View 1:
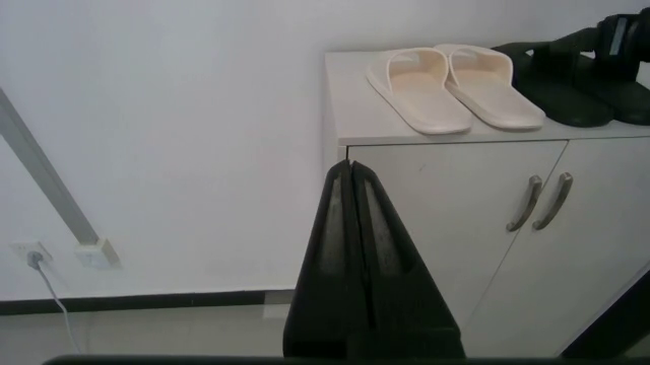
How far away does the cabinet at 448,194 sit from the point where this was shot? Approximately 0.355 metres
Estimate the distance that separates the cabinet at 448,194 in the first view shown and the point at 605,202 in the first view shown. Approximately 0.203 metres
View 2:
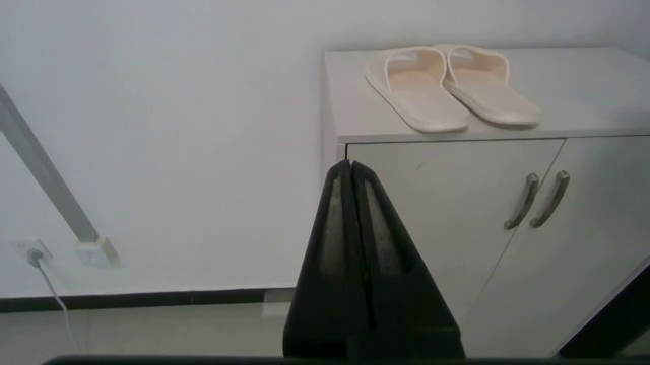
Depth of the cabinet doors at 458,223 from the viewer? Approximately 0.395 metres
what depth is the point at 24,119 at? Approximately 0.531 metres
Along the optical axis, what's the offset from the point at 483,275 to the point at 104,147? Approximately 0.099 metres
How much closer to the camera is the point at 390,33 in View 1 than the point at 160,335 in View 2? 0.311 metres
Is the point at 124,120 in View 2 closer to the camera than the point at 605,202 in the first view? Nope
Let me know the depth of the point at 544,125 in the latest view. Approximately 0.330 metres
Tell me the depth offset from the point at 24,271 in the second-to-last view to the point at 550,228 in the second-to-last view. Approximately -0.329 metres
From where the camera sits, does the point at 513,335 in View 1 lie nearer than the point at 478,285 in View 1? Nope
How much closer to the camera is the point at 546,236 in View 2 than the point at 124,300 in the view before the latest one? 0.391 metres
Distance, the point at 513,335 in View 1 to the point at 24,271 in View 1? Approximately 1.033 metres
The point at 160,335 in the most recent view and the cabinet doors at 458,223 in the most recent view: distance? Approximately 0.771 metres
